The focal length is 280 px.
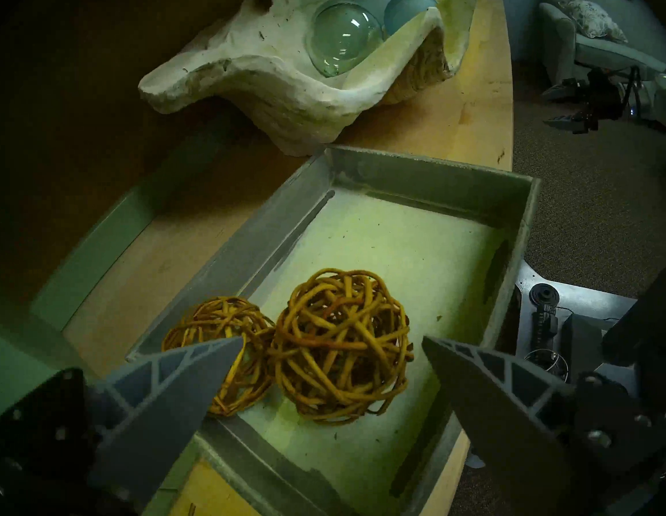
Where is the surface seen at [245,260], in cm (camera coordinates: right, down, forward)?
(-8.0, 0.2, 25.3)

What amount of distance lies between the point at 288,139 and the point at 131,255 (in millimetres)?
260

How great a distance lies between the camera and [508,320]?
0.90 meters

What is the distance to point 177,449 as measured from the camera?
70 millimetres

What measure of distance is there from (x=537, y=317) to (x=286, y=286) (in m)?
0.90

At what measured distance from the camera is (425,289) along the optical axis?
21.6cm

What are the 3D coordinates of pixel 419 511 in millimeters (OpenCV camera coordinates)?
(37, 106, 98)

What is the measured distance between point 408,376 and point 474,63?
1.917ft

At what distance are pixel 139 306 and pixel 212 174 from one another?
0.23 metres

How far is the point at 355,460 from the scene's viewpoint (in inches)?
6.09

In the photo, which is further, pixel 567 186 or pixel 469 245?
pixel 567 186

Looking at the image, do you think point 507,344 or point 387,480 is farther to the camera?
point 507,344

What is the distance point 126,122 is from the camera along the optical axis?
331 millimetres

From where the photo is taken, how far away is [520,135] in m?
1.53

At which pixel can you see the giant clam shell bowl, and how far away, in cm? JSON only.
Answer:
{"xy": [250, 74], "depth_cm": 20.0}

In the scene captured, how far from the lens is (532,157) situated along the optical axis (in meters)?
1.40

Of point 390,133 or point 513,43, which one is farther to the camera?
point 513,43

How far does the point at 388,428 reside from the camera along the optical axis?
162 mm
